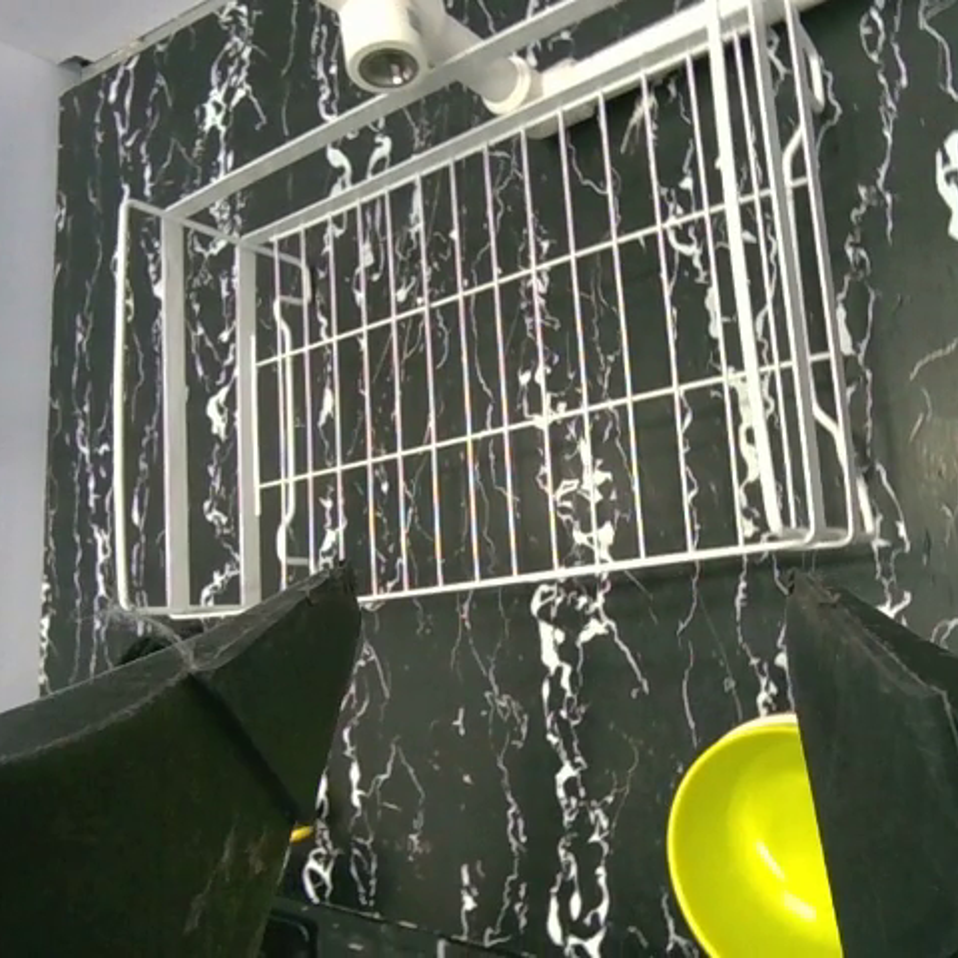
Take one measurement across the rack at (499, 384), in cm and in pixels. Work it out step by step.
Physical size ≈ 29.1 cm
Opposite edges: (443, 65), (493, 585)
Size in pixels = √((493 − 443)² + (585 − 65)²) = 522 px
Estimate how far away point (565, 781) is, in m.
0.50
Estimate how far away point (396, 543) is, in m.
0.58
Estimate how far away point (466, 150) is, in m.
0.51
